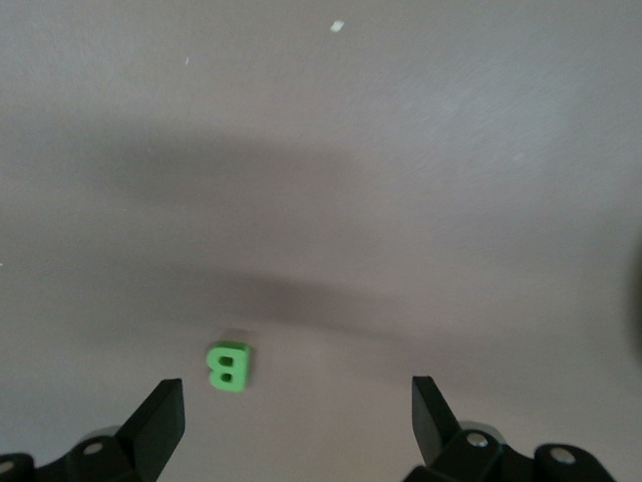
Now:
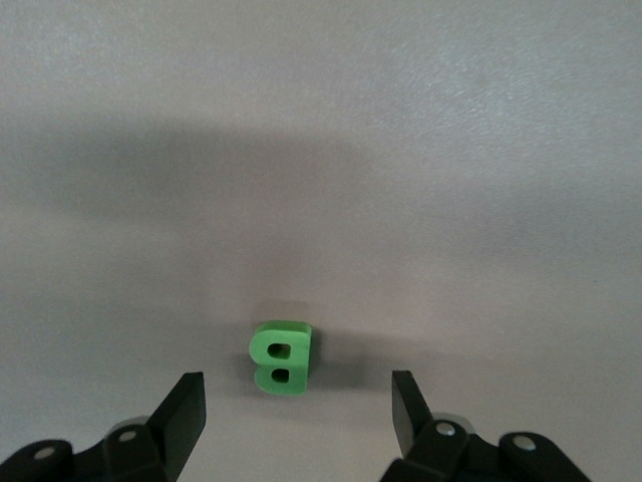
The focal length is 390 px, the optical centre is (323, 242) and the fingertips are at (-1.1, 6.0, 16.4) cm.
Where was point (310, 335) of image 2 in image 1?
[248, 352]
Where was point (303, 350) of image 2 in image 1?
[243, 362]
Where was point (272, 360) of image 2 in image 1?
[222, 367]
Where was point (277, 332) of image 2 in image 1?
[225, 349]
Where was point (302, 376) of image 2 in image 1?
[241, 378]
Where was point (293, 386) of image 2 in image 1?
[235, 384]
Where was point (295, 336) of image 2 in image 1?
[238, 353]
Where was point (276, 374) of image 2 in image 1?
[224, 376]
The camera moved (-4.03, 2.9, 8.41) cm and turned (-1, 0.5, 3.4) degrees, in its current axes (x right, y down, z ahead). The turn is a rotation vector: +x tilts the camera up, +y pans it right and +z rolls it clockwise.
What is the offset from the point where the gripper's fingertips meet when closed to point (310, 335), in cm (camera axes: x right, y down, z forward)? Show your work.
Same point in image 1: (248, 352)
Lens distortion: small
Without the rotation = (248, 352) rotated by (1, -0.5, -3.4) degrees = (251, 349)
Shift in x = 251 - 310 = -59 px
Pixels from centre = 251 - 323 = -72 px
Depth = (focal length · move right - pixels from centre · move ahead) / shift = (390 · (-4.03) - (-72) · 8.41) / (-59) = (-1571.7 - (-605.52)) / (-59) = -966.18 / (-59) = 16.4 cm
Right of the camera = (x - centre x) · depth / focal length = (310 - 323) · 16.4 / 390 = -0.5 cm
Down from the camera = (y - centre y) · depth / focal length = (335 - 242) · 16.4 / 390 = 3.9 cm
From the fingertips = (right, down, depth) - fingertips = (-0.5, 3.9, 16.4) - (-1.1, 6.0, 16.4) = (0.6, -2.1, 0.0) cm
Between the fingers? no
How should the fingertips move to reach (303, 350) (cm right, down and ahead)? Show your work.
Same point in image 1: (243, 362)
Lens distortion: small
Without the rotation = (243, 362) rotated by (1, -0.5, -3.4) degrees = (247, 359)
Shift in x = 247 - 303 = -56 px
Pixels from centre = 247 - 323 = -76 px
Depth = (focal length · move right - pixels from centre · move ahead) / shift = (390 · (-4.03) - (-76) · 8.41) / (-56) = (-1571.7 - (-639.16)) / (-56) = -932.54 / (-56) = 16.7 cm
Right of the camera = (x - centre x) · depth / focal length = (303 - 323) · 16.7 / 390 = -0.9 cm
Down from the camera = (y - centre y) · depth / focal length = (350 - 242) · 16.7 / 390 = 4.6 cm
From the fingertips = (right, down, depth) - fingertips = (-0.9, 4.6, 16.7) - (-1.1, 6.0, 16.4) = (0.2, -1.4, 0.3) cm
Between the fingers? maybe
